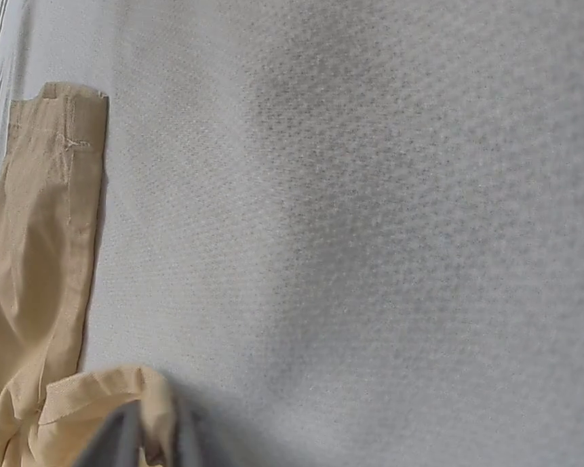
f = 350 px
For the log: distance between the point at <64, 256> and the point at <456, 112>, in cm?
15.8 centimeters
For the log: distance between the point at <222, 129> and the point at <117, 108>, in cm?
6.4 centimeters
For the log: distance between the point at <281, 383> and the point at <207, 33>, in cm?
8.6 centimeters
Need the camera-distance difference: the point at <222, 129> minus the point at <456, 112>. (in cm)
3.2 centimeters
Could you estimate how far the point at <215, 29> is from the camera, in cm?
8.1 centimeters
